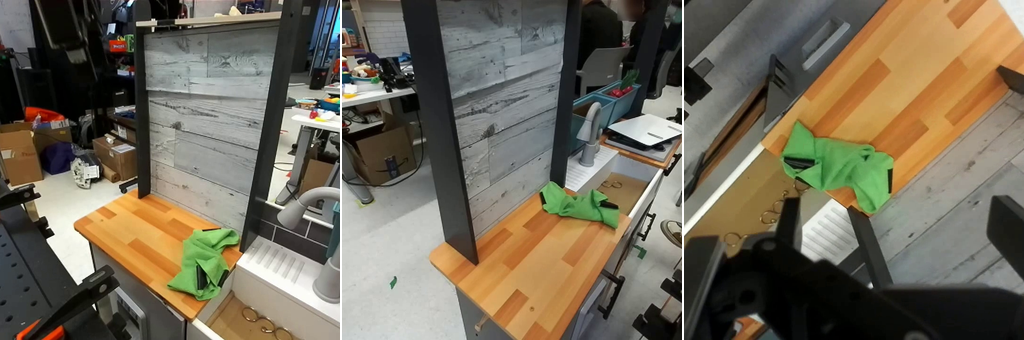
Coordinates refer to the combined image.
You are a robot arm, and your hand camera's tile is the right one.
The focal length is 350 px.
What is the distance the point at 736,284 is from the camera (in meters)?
0.107

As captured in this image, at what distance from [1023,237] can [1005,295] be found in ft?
0.158

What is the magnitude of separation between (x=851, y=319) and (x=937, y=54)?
0.480 metres

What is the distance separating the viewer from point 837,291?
3.34 inches

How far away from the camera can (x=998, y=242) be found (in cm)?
15.6

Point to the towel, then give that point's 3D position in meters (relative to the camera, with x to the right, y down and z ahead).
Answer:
(841, 162), at (-0.021, -0.012, 0.554)

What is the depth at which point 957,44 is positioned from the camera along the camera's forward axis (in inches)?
19.40

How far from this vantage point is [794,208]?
142 millimetres

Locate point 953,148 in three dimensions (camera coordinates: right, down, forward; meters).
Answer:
(0.159, -0.034, 0.563)

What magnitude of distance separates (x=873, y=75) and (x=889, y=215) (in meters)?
0.230

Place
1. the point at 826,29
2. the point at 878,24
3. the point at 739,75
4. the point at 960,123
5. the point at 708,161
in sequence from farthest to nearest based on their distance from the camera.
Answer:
the point at 739,75, the point at 708,161, the point at 826,29, the point at 960,123, the point at 878,24

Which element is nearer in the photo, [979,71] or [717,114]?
[979,71]

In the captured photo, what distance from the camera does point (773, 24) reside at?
38.70 inches

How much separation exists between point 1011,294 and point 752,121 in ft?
2.449

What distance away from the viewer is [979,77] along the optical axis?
519 mm

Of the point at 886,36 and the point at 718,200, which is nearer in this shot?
the point at 886,36

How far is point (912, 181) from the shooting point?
23.29 inches

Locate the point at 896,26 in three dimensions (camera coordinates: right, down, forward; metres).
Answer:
(0.057, -0.195, 0.472)
